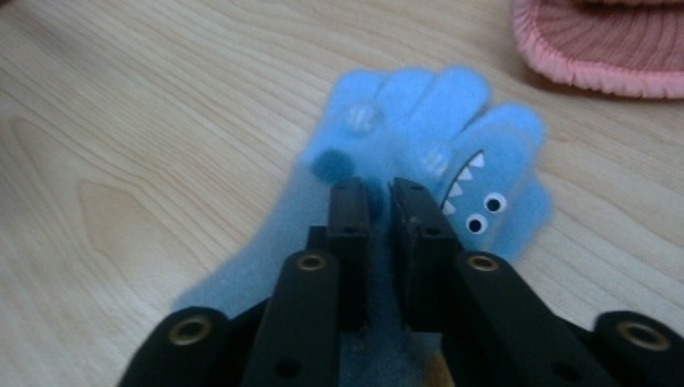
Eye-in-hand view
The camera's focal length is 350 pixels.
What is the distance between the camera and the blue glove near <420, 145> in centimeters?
10.0cm
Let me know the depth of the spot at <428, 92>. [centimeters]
11.4cm
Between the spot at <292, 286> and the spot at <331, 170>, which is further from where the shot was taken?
the spot at <331, 170>
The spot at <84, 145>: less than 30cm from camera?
yes
